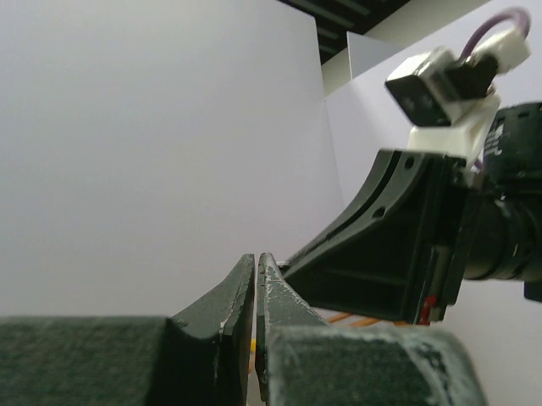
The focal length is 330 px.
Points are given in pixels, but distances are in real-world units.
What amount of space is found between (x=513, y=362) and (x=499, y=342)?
0.04 meters

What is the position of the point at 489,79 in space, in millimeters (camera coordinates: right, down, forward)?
(120, -71, 183)

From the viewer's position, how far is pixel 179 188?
71.1 centimetres

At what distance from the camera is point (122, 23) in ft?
2.27

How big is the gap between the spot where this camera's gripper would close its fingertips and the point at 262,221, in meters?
0.67

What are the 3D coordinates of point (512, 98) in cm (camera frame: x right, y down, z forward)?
(46.0, -20.8, 63.1)

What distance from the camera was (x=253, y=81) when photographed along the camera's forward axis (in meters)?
0.87

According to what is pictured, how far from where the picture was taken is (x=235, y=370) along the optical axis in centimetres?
6.7

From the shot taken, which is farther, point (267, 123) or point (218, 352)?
point (267, 123)

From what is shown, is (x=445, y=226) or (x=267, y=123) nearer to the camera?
(x=445, y=226)

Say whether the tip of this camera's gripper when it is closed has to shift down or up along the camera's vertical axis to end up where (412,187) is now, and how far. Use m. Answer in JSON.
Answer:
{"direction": "up", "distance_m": 0.035}

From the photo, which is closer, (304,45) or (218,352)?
(218,352)

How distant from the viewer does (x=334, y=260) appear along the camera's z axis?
194 mm

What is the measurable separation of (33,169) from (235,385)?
25.84 inches

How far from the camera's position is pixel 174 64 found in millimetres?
747

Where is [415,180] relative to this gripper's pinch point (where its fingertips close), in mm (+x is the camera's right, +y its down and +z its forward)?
(84, -39, 30)

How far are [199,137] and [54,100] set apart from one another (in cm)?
28.3

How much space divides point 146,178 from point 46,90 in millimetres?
232

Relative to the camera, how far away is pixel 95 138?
0.63m

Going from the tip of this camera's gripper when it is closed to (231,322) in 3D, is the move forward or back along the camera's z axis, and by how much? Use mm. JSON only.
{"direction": "back", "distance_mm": 72}

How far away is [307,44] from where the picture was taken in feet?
3.34

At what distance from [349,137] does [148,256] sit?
636 mm

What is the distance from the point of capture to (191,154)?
739mm

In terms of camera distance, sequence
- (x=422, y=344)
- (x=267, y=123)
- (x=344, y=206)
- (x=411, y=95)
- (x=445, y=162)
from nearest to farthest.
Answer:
(x=422, y=344) < (x=445, y=162) < (x=411, y=95) < (x=267, y=123) < (x=344, y=206)

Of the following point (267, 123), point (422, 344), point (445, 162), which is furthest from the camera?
point (267, 123)

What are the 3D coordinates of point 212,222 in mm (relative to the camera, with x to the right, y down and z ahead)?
(-140, 36, 741)

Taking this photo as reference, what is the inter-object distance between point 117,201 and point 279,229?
38.2 cm
